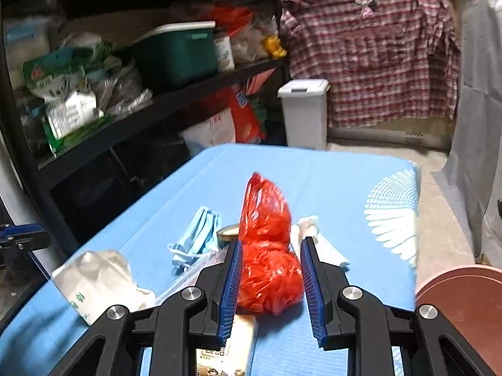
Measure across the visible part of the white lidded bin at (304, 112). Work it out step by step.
True size ~ 18.9 cm
Edge pixels: (282, 112), (326, 114)
Size in pixels = sqrt((326 - 282)**2 + (114 - 112)**2) = 44 px
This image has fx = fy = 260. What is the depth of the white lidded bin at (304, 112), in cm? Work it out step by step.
Depth = focal length * true size / size in pixels = 260 * 18.9 / 44 = 111.7 cm
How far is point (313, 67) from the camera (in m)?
1.11
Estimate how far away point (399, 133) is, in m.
1.17
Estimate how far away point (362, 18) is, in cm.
89.6
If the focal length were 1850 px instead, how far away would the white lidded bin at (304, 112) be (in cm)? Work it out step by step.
Depth = focal length * true size / size in pixels = 1850 * 18.9 / 44 = 794.7 cm
